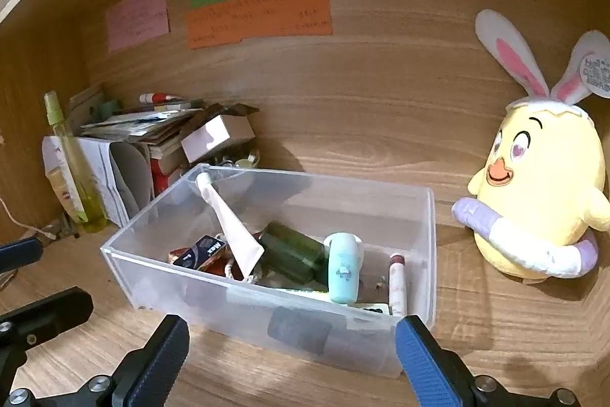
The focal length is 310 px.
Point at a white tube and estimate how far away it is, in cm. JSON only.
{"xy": [231, 223], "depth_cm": 27.9}
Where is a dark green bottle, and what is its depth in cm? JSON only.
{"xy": [293, 248], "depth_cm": 26.3}
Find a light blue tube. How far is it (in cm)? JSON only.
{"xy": [342, 273], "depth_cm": 24.0}
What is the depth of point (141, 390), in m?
0.07
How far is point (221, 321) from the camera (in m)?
0.23
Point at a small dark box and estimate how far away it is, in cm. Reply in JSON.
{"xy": [200, 253], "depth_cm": 27.4}
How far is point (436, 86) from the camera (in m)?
0.30
